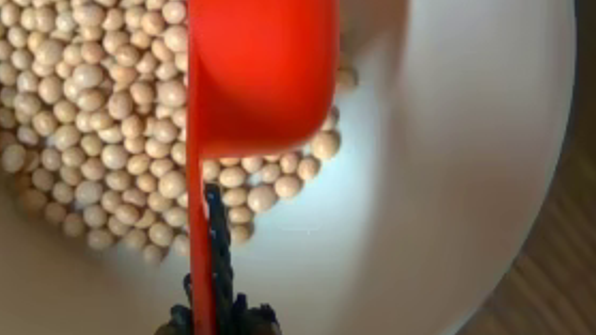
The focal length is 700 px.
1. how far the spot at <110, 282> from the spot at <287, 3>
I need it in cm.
11.3 cm
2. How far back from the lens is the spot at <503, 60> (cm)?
15.7 cm
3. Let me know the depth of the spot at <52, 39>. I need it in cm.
18.2 cm
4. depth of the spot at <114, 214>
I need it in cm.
18.9 cm
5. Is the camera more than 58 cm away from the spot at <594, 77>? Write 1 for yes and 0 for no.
0
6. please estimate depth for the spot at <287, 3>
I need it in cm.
10.3 cm
